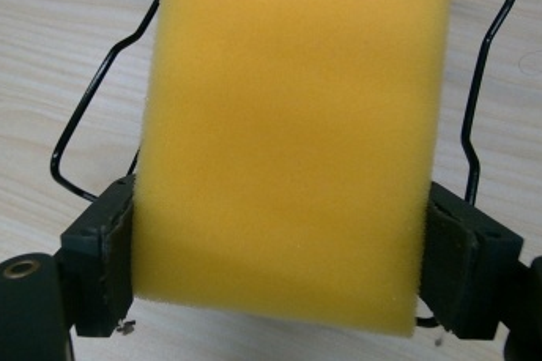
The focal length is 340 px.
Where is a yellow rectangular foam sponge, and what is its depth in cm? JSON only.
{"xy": [289, 130], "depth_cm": 7.7}
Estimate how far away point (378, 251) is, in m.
0.076
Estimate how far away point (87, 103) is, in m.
0.145
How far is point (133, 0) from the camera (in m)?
0.217
